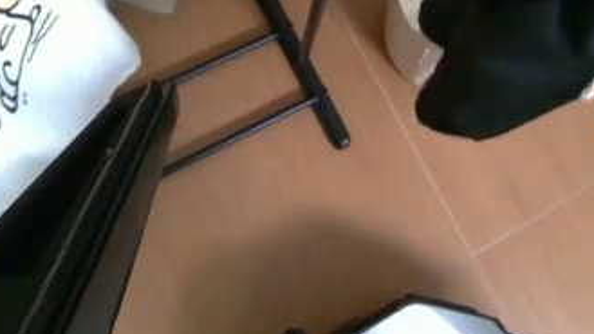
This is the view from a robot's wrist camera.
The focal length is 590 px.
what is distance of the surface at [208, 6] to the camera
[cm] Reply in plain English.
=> Measured from the camera, the surface at [208, 6] is 127.5 cm away.
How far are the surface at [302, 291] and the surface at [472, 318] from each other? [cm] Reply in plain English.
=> The actual distance between the surface at [302, 291] and the surface at [472, 318] is close to 34.8 cm.
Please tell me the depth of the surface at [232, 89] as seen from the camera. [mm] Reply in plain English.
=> The surface at [232, 89] has a depth from the camera of 1253 mm.
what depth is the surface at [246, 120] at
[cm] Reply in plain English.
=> From where the picture was taken, the surface at [246, 120] is about 124.5 cm away.
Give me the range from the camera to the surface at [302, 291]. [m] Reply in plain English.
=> Relative to the camera, the surface at [302, 291] sits at a depth of 1.204 m.
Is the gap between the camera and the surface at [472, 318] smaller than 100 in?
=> Yep
